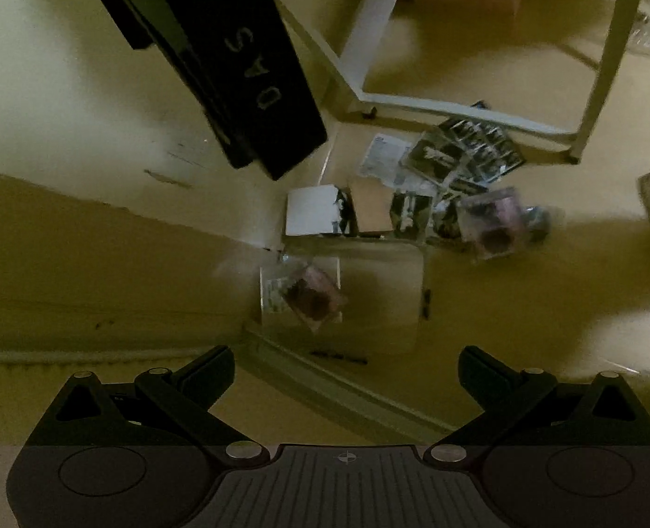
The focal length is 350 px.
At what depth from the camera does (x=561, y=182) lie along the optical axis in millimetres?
465

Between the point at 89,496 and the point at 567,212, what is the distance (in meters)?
0.608

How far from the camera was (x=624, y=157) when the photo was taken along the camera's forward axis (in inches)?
16.25

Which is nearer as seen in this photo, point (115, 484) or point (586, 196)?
point (115, 484)

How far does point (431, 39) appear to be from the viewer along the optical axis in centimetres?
61.2

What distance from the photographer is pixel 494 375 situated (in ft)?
0.324

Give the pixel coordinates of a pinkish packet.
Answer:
(312, 297)

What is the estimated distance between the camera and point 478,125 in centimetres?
54.2

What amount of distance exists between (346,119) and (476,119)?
264mm

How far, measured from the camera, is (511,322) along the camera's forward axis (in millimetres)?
469

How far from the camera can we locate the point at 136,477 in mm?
47

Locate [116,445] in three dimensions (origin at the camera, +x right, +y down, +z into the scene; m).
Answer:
(-0.044, 0.037, 0.055)

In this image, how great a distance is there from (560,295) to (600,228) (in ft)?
0.435

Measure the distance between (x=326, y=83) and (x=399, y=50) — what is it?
21.2 cm

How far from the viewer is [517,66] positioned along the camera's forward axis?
1.727ft

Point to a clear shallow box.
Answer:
(343, 299)

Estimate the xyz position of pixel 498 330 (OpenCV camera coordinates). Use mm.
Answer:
(264, 101, 475)

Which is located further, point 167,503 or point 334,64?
point 334,64

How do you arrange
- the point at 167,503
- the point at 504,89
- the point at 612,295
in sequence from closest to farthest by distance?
the point at 167,503 → the point at 612,295 → the point at 504,89
